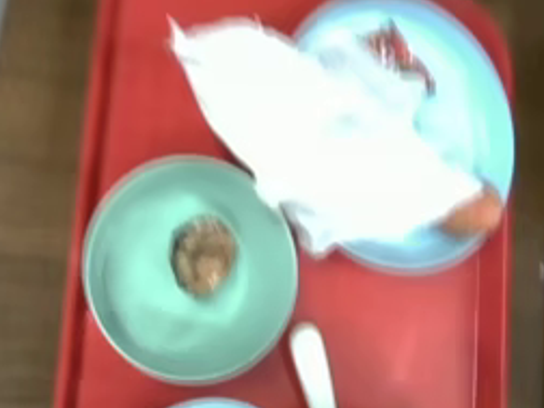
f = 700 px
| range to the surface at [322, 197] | 39.0 cm |
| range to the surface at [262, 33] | 39.3 cm |
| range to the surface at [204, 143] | 43.0 cm |
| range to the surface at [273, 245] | 40.3 cm |
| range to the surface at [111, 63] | 41.0 cm |
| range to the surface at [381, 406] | 45.7 cm |
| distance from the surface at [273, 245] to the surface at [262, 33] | 11.9 cm |
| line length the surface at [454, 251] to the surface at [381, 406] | 11.1 cm |
